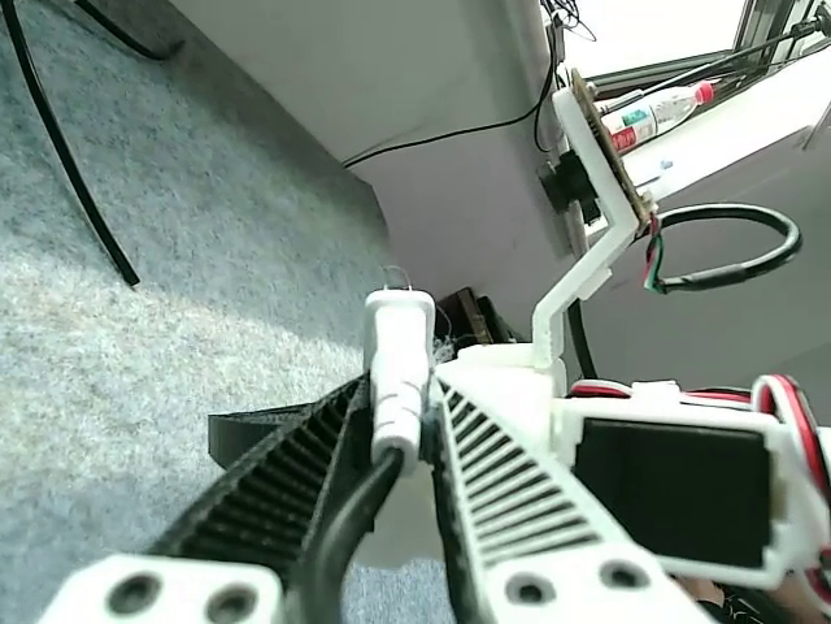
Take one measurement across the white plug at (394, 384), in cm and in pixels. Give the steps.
Physical size ≈ 1.2 cm
Opposite edges: (370, 384), (427, 384)
Size in the image = 427 − 370 = 57 px
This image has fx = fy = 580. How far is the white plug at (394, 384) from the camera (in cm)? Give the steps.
Distance from the camera = focal length × physical size / size in the image = 580 × 1.2 / 57 = 12.2 cm
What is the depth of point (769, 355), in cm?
140.9
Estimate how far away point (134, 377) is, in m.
0.225
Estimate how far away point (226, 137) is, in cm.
39.7
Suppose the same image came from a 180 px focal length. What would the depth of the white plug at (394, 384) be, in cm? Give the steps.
Distance from the camera = focal length × physical size / size in the image = 180 × 1.2 / 57 = 3.8 cm
